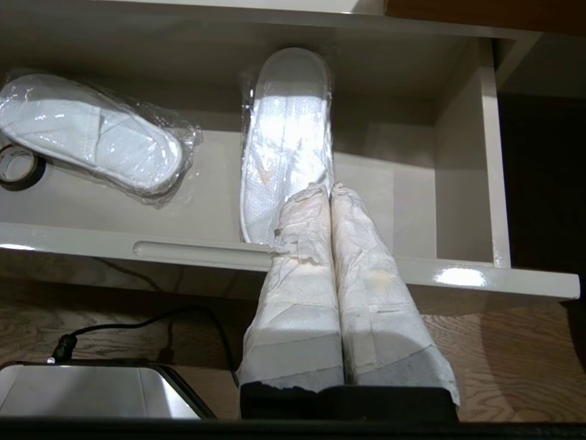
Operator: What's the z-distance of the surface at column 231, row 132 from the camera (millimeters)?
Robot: 517 mm
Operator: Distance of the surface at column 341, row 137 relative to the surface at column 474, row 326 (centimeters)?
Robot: 53 cm
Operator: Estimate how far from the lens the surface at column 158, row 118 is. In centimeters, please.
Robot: 51 cm
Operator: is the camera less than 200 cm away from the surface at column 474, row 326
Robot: Yes
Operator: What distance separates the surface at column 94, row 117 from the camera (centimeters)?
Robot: 48 cm
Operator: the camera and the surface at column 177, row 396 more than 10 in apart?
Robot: Yes
